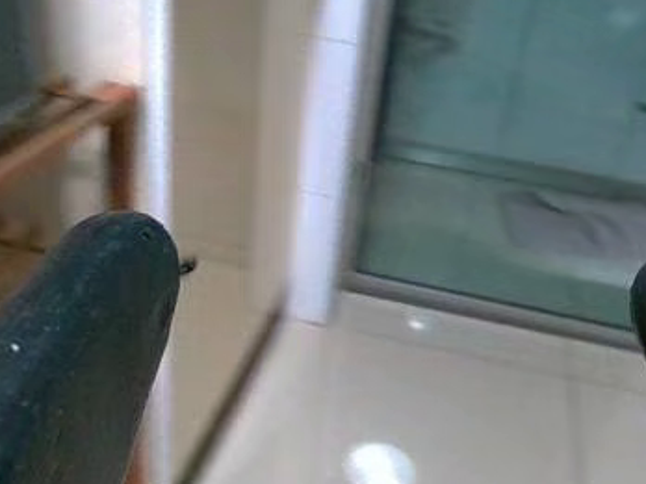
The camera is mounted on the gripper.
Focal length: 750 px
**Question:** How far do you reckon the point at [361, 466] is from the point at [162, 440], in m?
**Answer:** About 0.302 meters

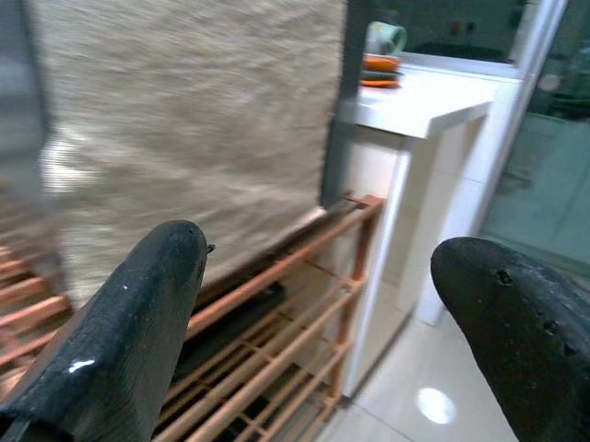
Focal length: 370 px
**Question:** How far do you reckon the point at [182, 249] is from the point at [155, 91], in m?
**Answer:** About 0.209 meters

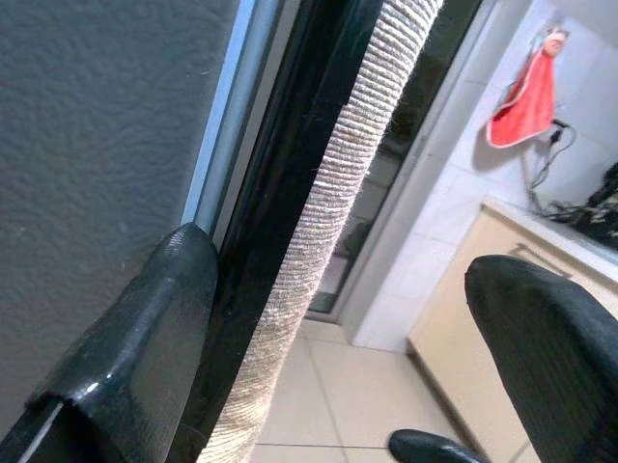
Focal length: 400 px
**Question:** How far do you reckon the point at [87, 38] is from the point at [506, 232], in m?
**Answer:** About 1.194 meters

